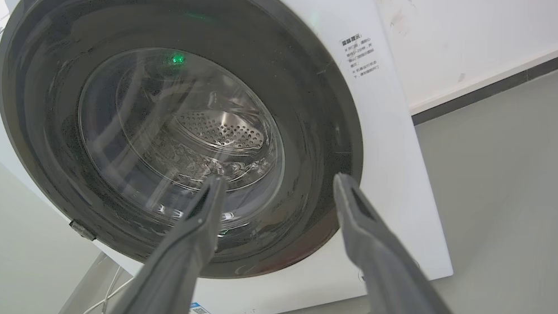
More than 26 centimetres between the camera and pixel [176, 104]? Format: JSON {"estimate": true}
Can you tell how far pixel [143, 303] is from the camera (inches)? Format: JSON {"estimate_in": 2.6}
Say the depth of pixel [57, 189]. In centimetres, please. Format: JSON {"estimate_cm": 42.4}
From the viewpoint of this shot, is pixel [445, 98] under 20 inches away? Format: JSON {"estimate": false}
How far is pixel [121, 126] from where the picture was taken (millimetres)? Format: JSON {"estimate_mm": 435}
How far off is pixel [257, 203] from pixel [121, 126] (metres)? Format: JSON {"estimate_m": 0.249}
